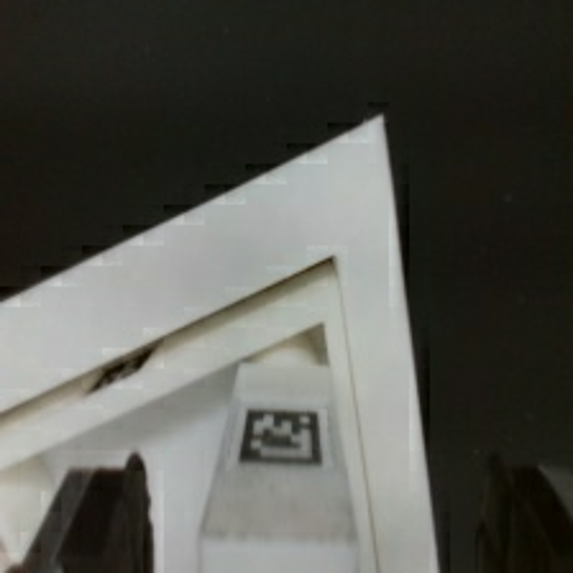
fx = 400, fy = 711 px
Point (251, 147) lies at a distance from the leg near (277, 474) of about 8.5 cm.
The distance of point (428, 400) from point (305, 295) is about 6.6 cm.
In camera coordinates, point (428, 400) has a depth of 16.6 cm.
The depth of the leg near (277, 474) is 9.2 cm.
